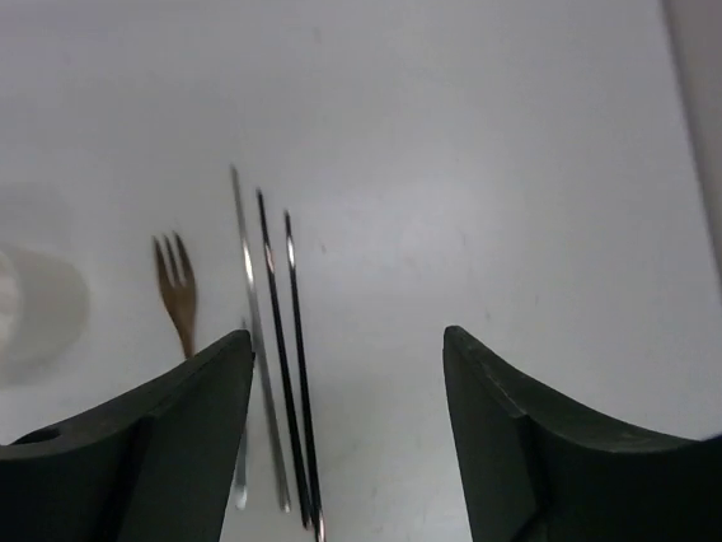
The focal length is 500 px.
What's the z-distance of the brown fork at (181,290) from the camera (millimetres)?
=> Approx. 345 mm.
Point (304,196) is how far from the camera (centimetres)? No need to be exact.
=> Approx. 36 cm.
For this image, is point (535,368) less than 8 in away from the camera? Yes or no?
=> No.
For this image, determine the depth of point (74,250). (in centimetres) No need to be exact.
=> Approx. 34 cm.
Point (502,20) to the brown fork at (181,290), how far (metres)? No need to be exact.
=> Approx. 0.31 m.
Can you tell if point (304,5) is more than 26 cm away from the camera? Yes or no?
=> Yes.
